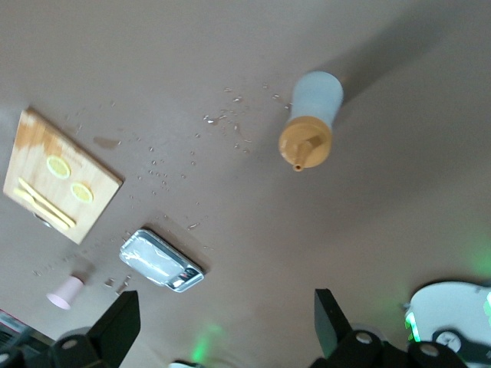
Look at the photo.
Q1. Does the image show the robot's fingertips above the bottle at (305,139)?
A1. no

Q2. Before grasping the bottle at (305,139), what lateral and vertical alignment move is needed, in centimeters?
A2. 7.2 centimeters to the right, then 8.9 centimeters up

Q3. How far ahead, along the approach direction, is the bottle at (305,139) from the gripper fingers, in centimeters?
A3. 14.9 centimeters

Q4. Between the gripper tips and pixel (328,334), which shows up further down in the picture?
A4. pixel (328,334)

